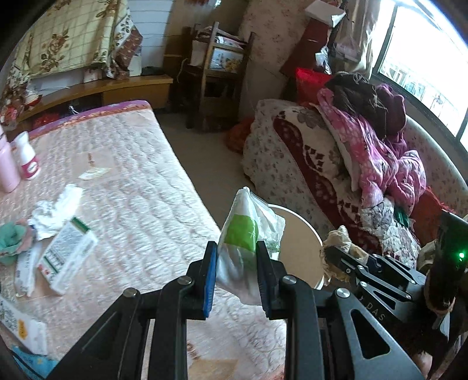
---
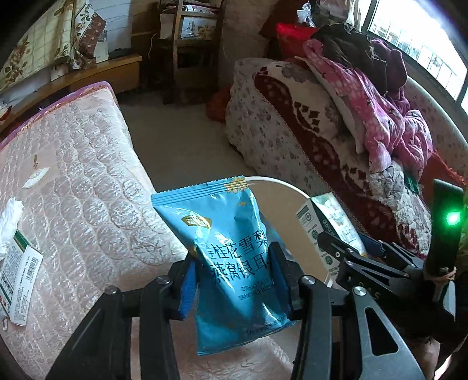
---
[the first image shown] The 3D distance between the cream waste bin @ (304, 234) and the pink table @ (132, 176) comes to 434 millimetres.
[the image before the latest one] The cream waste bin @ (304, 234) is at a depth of 451 millimetres.
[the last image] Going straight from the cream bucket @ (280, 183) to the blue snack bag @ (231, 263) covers 277 millimetres.
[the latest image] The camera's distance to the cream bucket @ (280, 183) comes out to 353 millimetres.
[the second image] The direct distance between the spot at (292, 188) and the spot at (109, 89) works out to 588 millimetres.
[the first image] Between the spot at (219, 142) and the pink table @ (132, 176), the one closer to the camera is the pink table @ (132, 176).
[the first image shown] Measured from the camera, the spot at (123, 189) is 273 millimetres away.
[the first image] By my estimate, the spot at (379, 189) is 554 millimetres from the camera.
